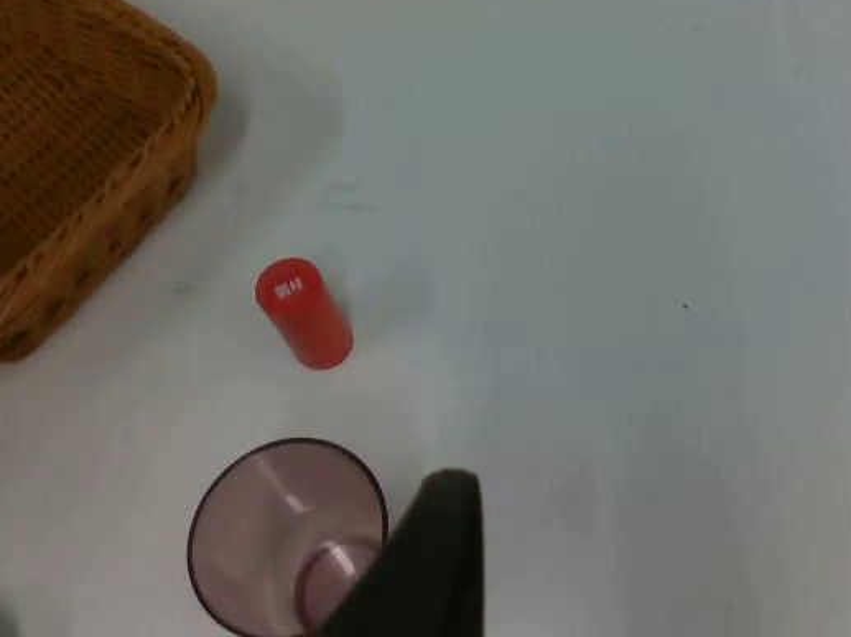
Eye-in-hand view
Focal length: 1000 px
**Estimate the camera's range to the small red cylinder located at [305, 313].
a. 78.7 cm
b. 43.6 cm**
b.

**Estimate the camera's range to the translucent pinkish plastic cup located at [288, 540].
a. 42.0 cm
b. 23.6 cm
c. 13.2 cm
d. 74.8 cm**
a.

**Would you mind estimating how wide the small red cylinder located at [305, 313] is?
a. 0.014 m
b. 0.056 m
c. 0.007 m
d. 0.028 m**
d.

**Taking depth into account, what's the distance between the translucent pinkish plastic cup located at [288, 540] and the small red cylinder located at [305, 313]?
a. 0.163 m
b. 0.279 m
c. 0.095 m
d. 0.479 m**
c.

